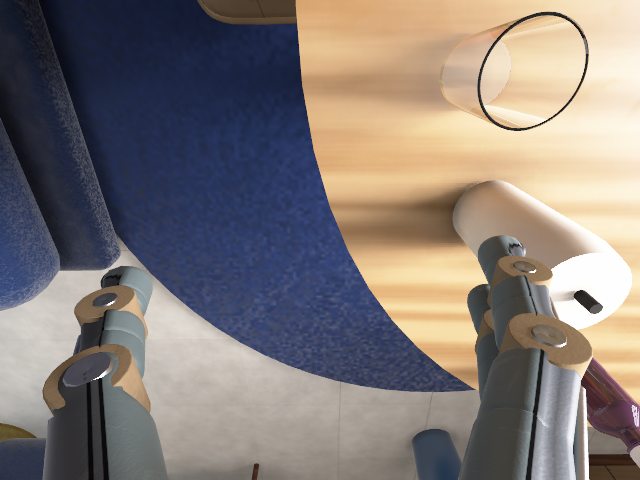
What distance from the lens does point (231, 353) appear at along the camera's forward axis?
1507mm

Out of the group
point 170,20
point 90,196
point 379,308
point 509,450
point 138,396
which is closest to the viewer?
point 509,450

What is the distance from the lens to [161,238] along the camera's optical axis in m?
1.216

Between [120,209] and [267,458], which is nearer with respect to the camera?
[120,209]

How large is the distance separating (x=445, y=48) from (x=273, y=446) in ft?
6.725

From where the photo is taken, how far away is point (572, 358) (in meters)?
0.062

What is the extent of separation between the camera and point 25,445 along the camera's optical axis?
1.469m

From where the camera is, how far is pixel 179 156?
1.078 meters

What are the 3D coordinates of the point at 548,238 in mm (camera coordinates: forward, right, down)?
(226, 155, -1)

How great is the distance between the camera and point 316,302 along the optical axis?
53.09 inches

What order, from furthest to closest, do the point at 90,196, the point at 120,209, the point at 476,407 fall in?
the point at 476,407, the point at 120,209, the point at 90,196

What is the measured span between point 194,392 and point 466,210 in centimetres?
169.6

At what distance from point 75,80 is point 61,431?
124.0cm

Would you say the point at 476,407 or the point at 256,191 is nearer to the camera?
the point at 256,191

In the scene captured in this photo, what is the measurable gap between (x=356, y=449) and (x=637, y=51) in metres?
2.041

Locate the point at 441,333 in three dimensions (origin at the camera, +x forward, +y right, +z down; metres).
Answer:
(0.422, 0.154, 0.118)

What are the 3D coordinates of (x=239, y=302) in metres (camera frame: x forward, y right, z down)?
(1.349, -0.326, 0.253)

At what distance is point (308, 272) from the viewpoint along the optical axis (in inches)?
50.49

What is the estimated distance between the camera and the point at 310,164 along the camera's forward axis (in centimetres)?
108.9

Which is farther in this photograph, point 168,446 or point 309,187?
point 168,446

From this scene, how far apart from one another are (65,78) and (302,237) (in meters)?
0.856

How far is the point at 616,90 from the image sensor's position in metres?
0.292

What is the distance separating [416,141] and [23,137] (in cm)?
109.0
